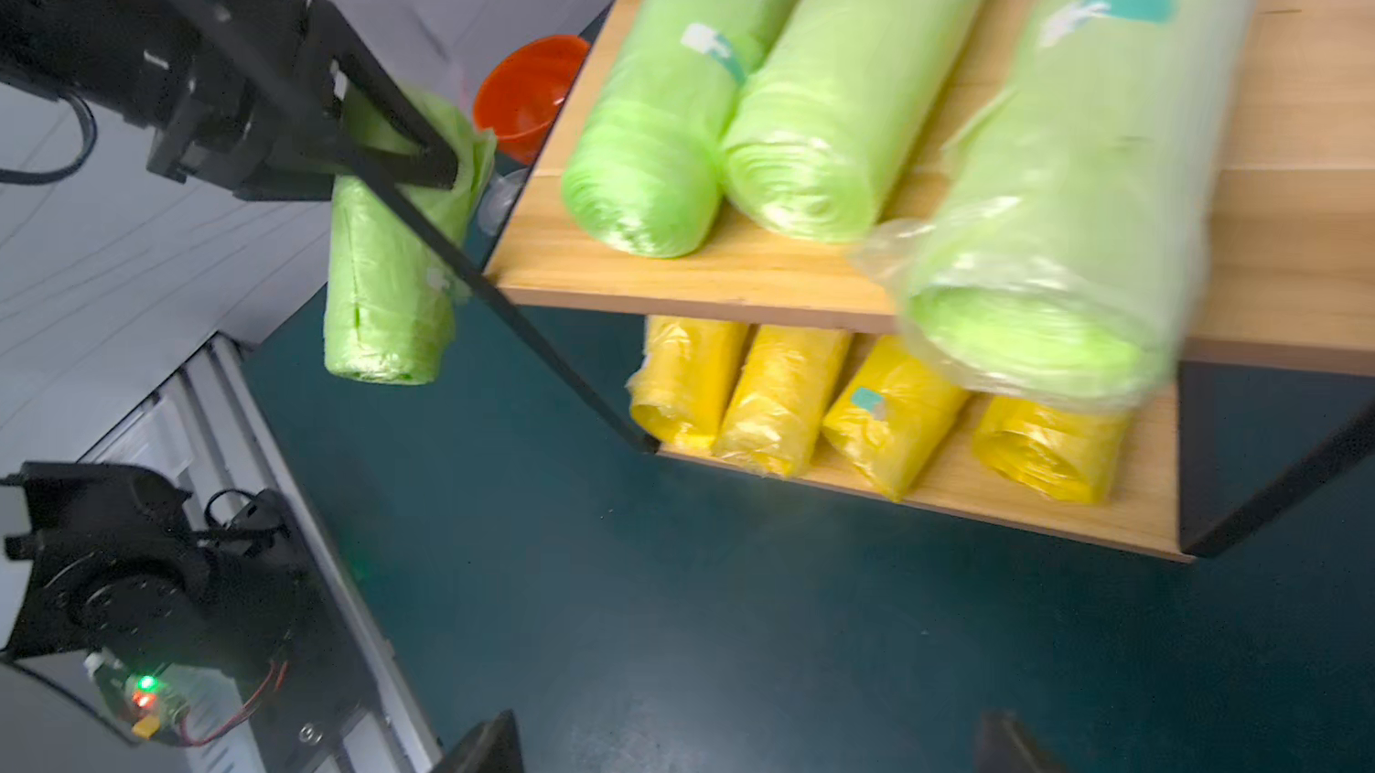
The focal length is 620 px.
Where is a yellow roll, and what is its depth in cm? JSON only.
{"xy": [890, 418], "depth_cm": 30.9}
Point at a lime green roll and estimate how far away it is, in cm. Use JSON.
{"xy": [390, 281], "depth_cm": 25.7}
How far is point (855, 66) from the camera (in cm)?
17.8
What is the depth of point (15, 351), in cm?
50.2
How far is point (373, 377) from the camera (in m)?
0.265
